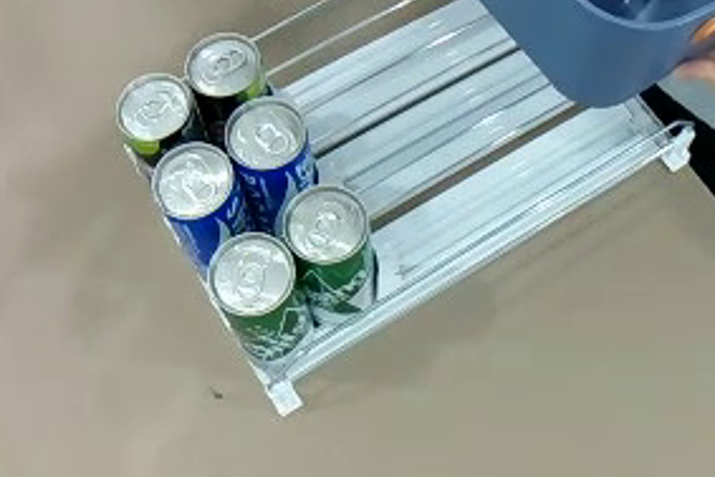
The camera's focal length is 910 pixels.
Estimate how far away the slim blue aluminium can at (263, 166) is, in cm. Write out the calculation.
Physical span ~ 4.7 cm
Endpoints: (238, 175), (310, 151)
Apparent span = sqrt((310 - 238)**2 + (175 - 151)**2) = 76 px
Depth = focal length * physical span / apparent span = 910 * 4.7 / 76 = 56.3 cm
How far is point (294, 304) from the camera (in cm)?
54.4
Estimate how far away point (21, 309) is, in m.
0.639
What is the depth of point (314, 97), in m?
0.714
